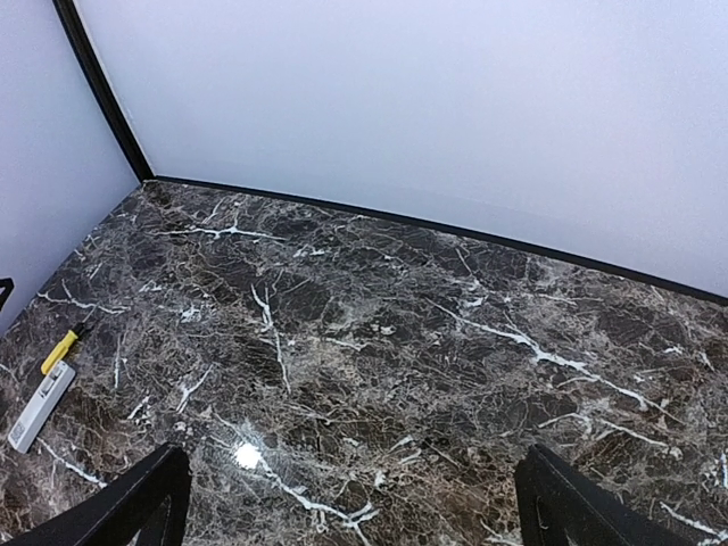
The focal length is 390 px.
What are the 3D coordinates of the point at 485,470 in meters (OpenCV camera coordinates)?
(0.120, 0.178, 0.310)

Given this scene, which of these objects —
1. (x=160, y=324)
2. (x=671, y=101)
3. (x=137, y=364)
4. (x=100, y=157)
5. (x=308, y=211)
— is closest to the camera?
(x=671, y=101)

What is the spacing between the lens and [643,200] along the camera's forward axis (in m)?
0.370

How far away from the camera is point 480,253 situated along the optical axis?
0.483m

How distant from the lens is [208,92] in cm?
55.8

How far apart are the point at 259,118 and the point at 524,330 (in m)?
0.477

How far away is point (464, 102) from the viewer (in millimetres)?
405

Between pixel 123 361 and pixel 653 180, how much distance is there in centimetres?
69.7

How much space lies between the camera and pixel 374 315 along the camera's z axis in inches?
17.48

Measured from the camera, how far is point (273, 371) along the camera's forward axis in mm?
415

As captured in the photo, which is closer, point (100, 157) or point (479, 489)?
point (479, 489)

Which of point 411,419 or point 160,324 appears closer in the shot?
point 411,419

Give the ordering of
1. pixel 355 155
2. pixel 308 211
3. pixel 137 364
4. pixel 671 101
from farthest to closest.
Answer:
pixel 308 211 > pixel 355 155 > pixel 137 364 > pixel 671 101

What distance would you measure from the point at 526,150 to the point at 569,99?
8.4 cm

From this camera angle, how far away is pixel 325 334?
1.436ft

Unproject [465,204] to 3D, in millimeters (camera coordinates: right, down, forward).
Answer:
(152, -94, 507)

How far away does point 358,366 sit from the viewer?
404mm

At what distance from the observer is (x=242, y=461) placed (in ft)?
1.146

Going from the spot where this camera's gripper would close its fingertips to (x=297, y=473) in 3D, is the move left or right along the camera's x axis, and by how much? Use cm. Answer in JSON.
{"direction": "left", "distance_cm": 5.3}

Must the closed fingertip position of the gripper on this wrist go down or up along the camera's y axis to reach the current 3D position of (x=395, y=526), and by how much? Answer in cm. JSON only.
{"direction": "down", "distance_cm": 16.7}

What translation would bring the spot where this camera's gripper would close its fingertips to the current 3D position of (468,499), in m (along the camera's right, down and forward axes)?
(0.101, 0.147, 0.201)

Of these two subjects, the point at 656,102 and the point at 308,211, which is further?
the point at 308,211

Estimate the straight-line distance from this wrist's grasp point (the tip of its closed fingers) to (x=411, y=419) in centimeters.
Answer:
28.3

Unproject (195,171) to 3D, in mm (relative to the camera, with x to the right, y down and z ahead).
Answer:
(-323, -210, 735)

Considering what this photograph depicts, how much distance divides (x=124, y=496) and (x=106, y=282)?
24.56 inches

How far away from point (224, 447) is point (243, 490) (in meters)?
0.053

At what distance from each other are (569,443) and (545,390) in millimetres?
60
